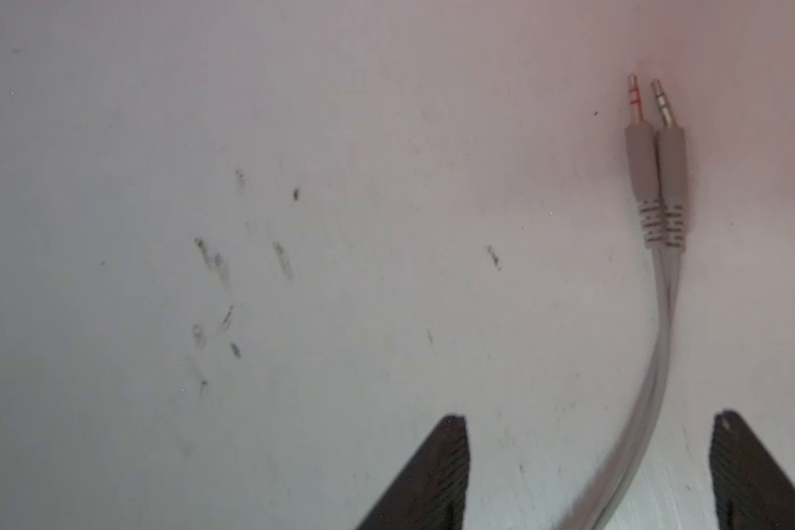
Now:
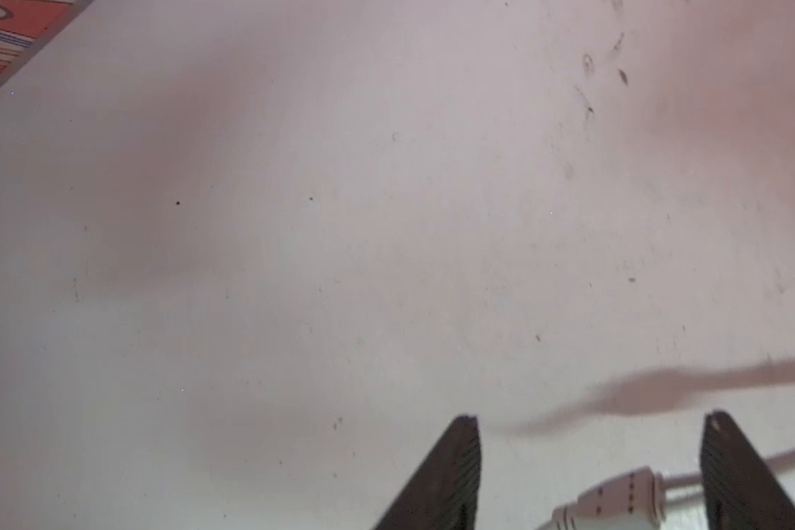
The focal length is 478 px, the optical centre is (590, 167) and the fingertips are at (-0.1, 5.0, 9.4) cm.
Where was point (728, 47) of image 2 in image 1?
[329, 326]
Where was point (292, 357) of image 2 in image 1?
out of view
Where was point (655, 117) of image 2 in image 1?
[268, 391]
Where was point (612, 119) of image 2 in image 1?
[227, 393]
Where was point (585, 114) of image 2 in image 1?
[199, 388]
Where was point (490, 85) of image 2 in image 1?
[90, 353]
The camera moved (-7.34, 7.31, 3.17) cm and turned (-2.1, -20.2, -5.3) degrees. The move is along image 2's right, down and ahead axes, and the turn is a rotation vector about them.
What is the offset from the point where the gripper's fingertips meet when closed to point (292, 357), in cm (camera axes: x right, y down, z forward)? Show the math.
In image 1: out of view, so can't triangulate
Depth ≈ 25.3 cm
Right of the camera ≈ -15.7 cm
Down from the camera ≈ 9.4 cm
Offset = (right, down, depth) − fingertips = (-15.7, 9.4, 25.3) − (-0.1, 5.0, 9.4) = (-15.6, 4.4, 15.9) cm
Is that point where the fingertips would close? no
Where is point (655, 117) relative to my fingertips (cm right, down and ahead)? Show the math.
In image 1: (268, 391)
Lens distortion: small, but non-square pixels can throw off triangulation
Depth ≈ 16.1 cm
Right of the camera = (x − centre x) × depth / focal length = (655 − 590) × 16.1 / 478 = 2.2 cm
Down from the camera = (y − centre y) × depth / focal length = (117 − 167) × 16.1 / 478 = -1.7 cm
Offset = (right, down, depth) − fingertips = (2.2, -1.7, 16.1) − (-0.1, 5.0, 9.4) = (2.3, -6.7, 6.7) cm
Is that point where the fingertips would close? no
